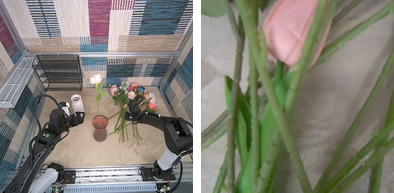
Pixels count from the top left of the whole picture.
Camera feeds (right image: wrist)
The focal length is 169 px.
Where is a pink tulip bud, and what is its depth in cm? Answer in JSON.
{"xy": [294, 24], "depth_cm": 8.5}
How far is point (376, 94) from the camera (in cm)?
12.9
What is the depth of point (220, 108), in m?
0.14
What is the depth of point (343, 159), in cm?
12.6
